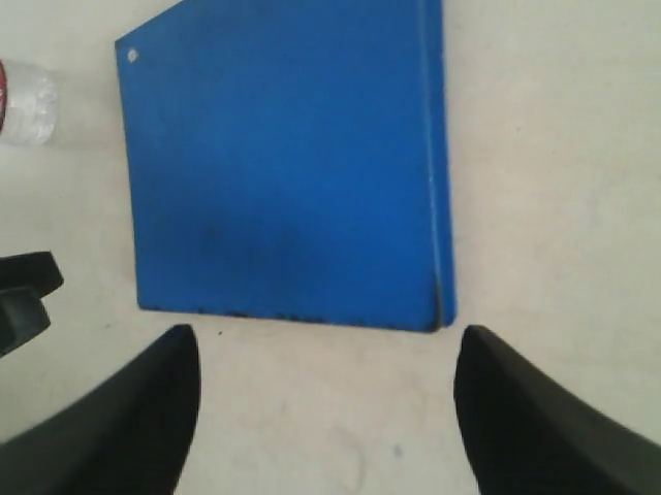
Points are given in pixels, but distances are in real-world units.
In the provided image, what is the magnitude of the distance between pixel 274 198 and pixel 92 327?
21.0 cm

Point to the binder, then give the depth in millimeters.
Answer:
(280,175), 205 millimeters

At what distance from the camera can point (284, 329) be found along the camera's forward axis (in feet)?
0.732

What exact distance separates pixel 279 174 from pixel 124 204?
0.503 ft

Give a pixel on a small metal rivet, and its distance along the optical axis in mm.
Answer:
(130, 55), 279 mm

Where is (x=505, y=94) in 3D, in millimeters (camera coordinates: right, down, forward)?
(55, -41, 158)

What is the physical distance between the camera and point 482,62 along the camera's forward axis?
0.163 metres

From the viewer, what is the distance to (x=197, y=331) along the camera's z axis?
266 millimetres

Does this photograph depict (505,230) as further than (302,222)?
No

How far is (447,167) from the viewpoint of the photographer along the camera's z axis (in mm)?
169

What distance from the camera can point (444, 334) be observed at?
172 mm

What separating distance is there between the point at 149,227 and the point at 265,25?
0.127m

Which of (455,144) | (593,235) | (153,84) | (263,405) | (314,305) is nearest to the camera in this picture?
(593,235)

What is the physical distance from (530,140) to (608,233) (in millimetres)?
35

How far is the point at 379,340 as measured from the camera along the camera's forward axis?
18.9 cm

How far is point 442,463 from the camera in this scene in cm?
17.3

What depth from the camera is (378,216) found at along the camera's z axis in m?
0.174

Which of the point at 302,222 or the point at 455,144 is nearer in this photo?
the point at 455,144

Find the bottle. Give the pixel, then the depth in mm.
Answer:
(32,102), 359 mm

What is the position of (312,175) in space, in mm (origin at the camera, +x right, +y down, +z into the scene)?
(-6, -19, 194)
